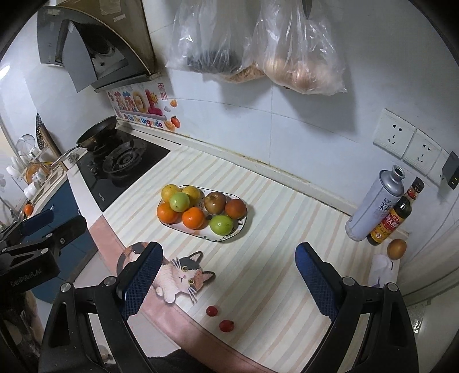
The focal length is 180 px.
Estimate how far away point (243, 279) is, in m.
0.39
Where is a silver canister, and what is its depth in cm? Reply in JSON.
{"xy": [364, 218], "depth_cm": 34.3}
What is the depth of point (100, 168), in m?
0.76
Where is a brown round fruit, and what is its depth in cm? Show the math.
Position in the image: (235, 209)
Edges: (226, 214), (245, 204)
Apparent size = √((245 − 226)² + (214 − 204)²) = 21 px
Real size ≈ 5.2 cm
Depth = focal length × real size ÷ apparent size = 180 × 5.2 ÷ 21 = 44.6 cm
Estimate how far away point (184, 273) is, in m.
0.41
